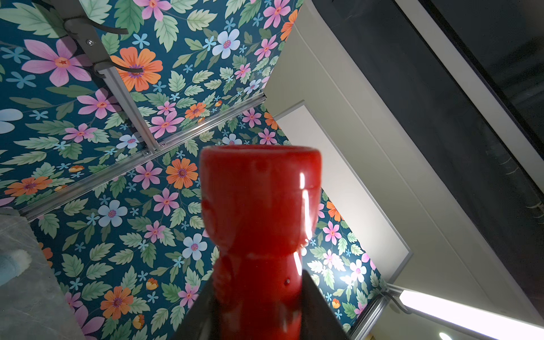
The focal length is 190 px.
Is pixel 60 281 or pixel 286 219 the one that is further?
pixel 60 281

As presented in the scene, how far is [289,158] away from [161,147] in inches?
31.12

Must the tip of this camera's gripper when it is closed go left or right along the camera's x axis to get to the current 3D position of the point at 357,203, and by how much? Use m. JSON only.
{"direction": "right", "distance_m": 0.524}

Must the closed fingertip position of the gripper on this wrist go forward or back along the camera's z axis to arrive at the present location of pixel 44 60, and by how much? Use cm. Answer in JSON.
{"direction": "forward", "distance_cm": 22.4}

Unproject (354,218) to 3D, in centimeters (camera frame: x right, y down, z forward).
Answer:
(49.5, 23.8, 102.3)

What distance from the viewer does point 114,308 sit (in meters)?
0.63

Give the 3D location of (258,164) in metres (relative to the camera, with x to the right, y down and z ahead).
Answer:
(-0.001, -0.002, 0.064)

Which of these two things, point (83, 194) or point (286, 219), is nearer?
point (286, 219)

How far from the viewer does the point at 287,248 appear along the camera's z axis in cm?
6.9

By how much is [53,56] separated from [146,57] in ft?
0.48

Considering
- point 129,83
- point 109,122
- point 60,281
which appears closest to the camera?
point 129,83

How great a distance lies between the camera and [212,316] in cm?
7.6

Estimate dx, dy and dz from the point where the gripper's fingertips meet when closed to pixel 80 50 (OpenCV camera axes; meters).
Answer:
(-0.323, -0.251, 0.240)

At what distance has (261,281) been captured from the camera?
69 mm

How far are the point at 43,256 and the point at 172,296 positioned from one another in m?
0.39

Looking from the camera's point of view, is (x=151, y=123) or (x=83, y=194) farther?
(x=83, y=194)

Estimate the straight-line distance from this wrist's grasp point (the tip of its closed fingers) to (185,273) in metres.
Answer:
0.73

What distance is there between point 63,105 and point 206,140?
0.47m

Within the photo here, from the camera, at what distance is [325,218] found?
0.89 meters

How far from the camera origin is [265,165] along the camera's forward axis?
0.06 m

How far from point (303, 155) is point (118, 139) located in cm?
70.5

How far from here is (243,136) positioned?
2.884 ft

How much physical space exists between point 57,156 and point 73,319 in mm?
428

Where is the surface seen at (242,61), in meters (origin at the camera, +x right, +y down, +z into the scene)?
(-0.065, -0.328, 0.604)

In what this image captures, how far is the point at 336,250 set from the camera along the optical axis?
871 millimetres

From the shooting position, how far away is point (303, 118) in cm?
108.0

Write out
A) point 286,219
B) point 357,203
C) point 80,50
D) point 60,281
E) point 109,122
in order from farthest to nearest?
point 357,203 → point 60,281 → point 109,122 → point 80,50 → point 286,219
